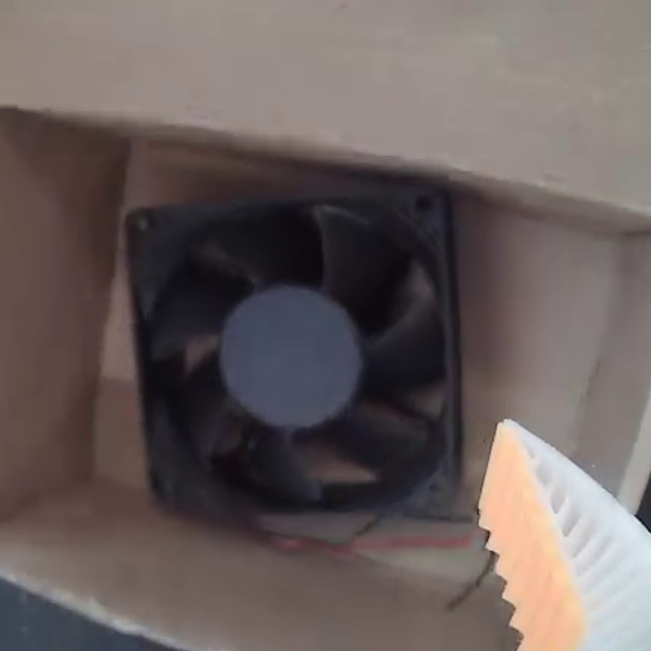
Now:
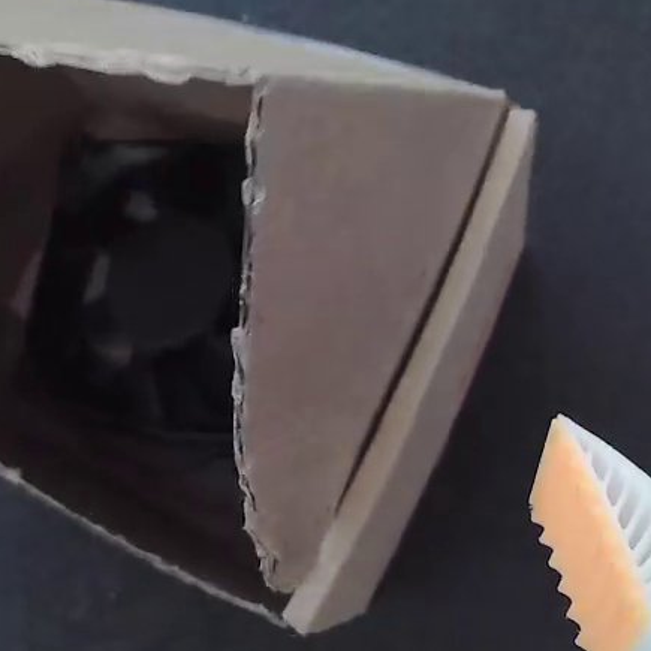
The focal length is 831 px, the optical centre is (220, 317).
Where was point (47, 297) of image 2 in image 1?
[156, 385]
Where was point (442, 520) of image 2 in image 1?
hidden
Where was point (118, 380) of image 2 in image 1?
[253, 460]
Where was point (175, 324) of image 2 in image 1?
[313, 413]
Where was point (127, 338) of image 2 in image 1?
[258, 423]
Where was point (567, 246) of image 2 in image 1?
out of view
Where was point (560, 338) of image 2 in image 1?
out of view
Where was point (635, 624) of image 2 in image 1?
on the gripper
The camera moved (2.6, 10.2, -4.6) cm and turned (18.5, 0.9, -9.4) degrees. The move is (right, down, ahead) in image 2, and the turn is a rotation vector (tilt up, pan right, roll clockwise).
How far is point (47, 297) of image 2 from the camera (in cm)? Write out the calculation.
In image 1: (156, 385)
Lens distortion: small
With the camera's turn undone = (156, 385) rotated by (-18.5, -0.9, 9.4) degrees = (103, 658)
Shift in y = 658 - 297 = 361 px
Pixels from centre = 658 - 317 = 341 px
Depth = (focal length * move down - pixels from centre * move ahead) / shift = (831 * 10.2 - 341 * (-4.6)) / 361 = (8476.2 - (-1568.6)) / 361 = 10044.8 / 361 = 27.8 cm
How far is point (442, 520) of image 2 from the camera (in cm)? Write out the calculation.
In image 1: hidden, so can't triangulate
Estimated depth: about 24.0 cm
